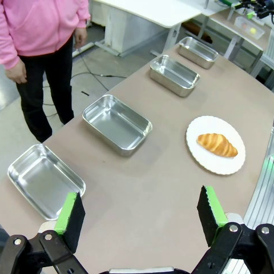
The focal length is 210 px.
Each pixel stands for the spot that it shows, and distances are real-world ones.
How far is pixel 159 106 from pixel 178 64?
0.766ft

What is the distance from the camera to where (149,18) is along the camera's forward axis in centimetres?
113.7

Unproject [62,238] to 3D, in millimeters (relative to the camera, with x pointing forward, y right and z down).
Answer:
(96, -39, 54)

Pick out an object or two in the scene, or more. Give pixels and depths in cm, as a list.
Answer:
- bread (216, 144): 62.0 cm

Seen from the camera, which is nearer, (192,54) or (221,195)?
(221,195)

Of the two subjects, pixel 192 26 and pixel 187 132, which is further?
pixel 192 26

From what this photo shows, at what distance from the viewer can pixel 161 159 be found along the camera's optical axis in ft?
1.97

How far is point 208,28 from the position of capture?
3213 millimetres

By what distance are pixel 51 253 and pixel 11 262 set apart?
2.0 centimetres

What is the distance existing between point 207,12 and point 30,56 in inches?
57.96

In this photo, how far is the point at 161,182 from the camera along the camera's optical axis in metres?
0.56

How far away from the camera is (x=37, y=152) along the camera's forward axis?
502mm

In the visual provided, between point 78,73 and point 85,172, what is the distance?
171.1cm

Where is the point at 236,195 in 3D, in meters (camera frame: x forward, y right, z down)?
(0.578, 0.313, 0.182)

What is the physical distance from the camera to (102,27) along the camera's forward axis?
2.58m

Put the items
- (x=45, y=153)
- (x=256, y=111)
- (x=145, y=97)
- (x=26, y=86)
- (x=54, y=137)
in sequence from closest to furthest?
(x=45, y=153), (x=54, y=137), (x=145, y=97), (x=256, y=111), (x=26, y=86)

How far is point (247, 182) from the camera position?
610 millimetres

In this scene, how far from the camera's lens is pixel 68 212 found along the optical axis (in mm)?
111
